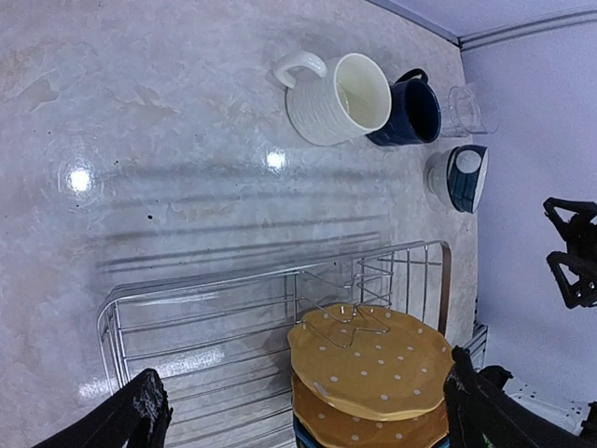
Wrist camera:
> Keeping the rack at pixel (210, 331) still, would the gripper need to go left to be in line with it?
yes
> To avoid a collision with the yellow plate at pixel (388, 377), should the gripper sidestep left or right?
left
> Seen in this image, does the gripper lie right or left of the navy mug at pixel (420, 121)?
left
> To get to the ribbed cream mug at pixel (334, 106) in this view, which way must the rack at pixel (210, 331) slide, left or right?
right
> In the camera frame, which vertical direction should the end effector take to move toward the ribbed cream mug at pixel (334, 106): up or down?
up
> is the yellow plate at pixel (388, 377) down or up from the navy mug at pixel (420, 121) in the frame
down
